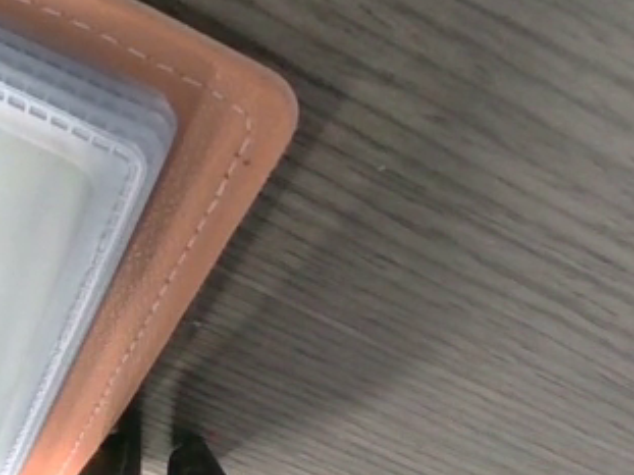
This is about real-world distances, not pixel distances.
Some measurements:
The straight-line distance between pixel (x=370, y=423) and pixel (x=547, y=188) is 0.049 m.
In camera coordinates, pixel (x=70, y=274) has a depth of 0.094 m.
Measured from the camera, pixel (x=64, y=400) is 0.115 m away.
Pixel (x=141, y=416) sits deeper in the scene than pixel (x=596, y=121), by 0.040 m.
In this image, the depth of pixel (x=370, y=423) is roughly 0.135 m.
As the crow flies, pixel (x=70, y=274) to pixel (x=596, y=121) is 0.056 m.
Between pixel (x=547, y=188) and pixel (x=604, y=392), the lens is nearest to pixel (x=547, y=188).
